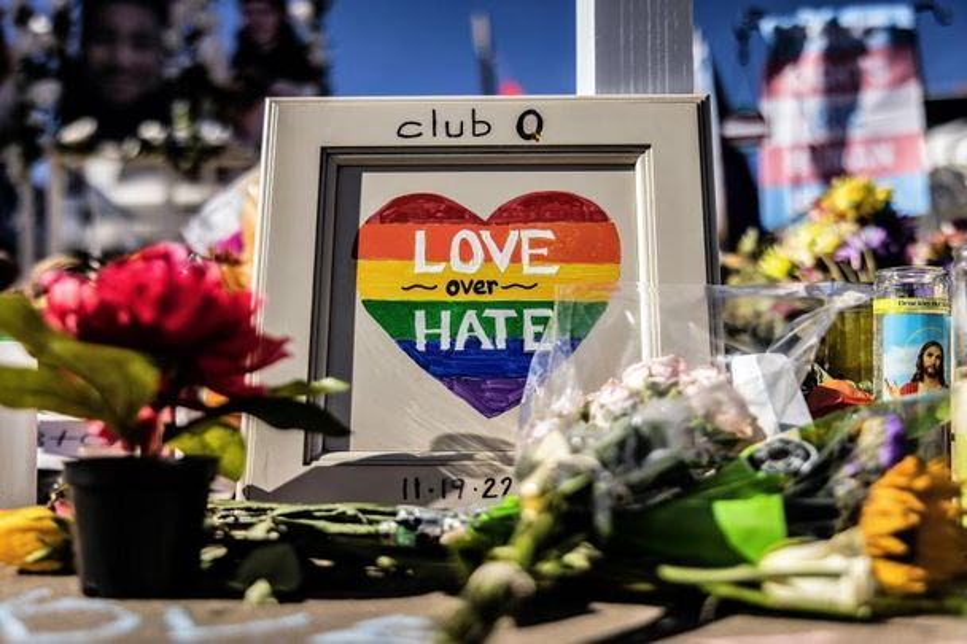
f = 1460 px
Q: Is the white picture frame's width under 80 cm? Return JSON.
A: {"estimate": true}
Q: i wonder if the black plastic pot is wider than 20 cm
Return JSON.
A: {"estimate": false}
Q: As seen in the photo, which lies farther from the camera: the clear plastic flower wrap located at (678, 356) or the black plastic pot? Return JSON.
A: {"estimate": "clear plastic flower wrap"}
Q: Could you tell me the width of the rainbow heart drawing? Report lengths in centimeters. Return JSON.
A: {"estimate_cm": 20.9}
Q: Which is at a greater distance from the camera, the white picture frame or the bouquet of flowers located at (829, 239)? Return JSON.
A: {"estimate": "bouquet of flowers"}
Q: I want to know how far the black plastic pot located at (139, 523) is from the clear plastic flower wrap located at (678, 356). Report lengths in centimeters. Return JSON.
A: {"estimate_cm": 41.1}
